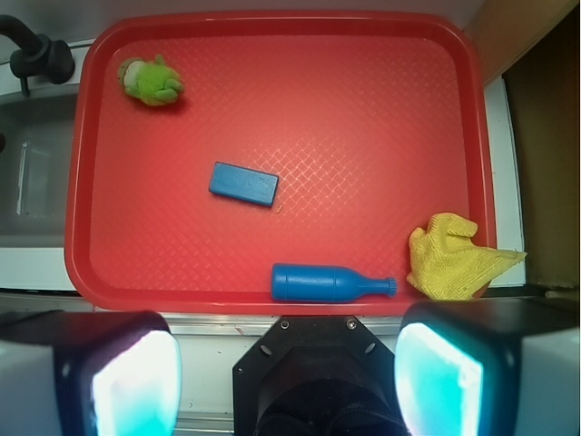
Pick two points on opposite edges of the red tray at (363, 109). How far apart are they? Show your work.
True span: about 45.2 cm
Edge pixels: (71, 163), (489, 163)
Span in pixels = 489 - 71 = 418 px
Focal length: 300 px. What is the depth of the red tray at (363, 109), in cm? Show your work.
Depth = focal length * true span / span in pixels = 300 * 45.2 / 418 = 32.4 cm
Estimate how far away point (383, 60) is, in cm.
33.8
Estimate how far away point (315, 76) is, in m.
0.34
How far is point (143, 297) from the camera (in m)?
0.31
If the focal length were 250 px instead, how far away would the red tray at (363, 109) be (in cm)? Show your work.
Depth = focal length * true span / span in pixels = 250 * 45.2 / 418 = 27.0 cm
